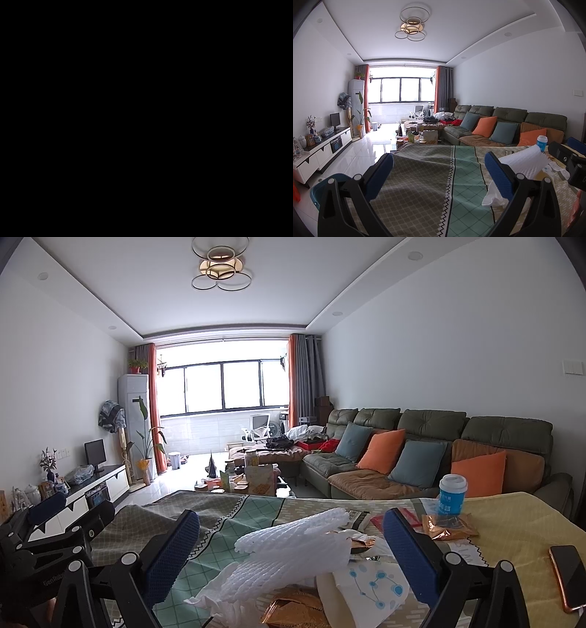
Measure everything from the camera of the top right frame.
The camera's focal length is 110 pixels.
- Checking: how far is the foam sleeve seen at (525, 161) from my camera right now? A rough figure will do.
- 0.2 metres
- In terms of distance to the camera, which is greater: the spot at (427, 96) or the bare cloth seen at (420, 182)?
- the spot at (427, 96)
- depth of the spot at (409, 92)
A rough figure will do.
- 4.7 metres
